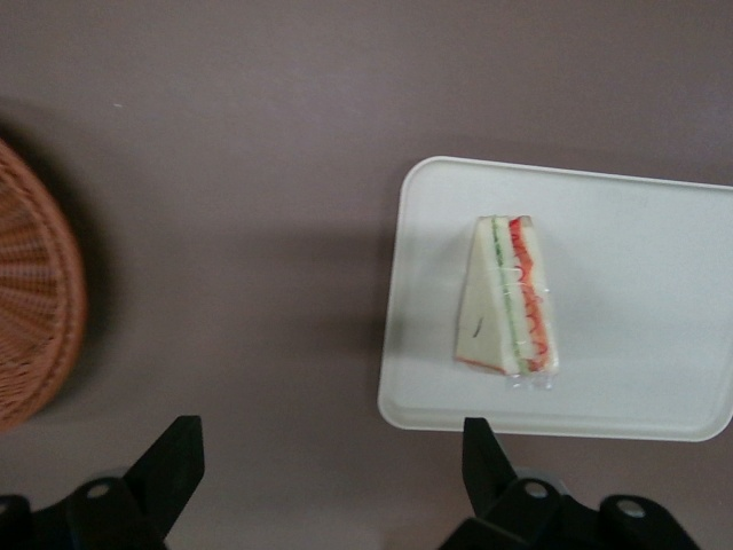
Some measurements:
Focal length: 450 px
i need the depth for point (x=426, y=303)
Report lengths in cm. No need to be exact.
42 cm
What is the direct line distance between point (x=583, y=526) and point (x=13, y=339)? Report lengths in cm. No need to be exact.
47 cm
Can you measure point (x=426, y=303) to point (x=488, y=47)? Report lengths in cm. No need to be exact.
23 cm
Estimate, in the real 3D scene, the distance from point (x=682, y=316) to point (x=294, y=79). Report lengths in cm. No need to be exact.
43 cm
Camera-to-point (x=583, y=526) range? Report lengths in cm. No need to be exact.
10 cm
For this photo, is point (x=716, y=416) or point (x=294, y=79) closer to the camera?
Point (x=294, y=79)
